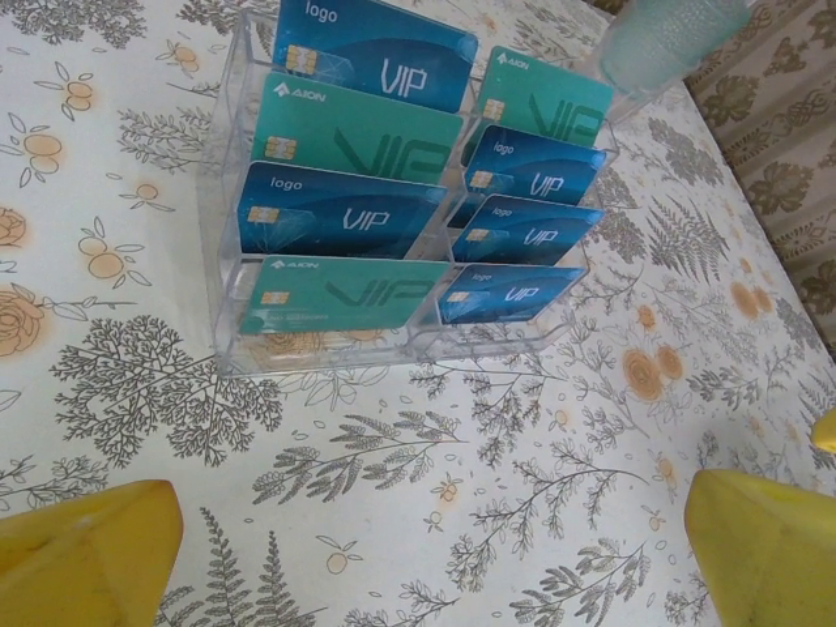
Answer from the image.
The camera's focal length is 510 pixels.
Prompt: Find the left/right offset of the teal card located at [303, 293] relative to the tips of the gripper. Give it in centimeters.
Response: left 5.3 cm

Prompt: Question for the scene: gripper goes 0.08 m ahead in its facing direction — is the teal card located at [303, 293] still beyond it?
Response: yes

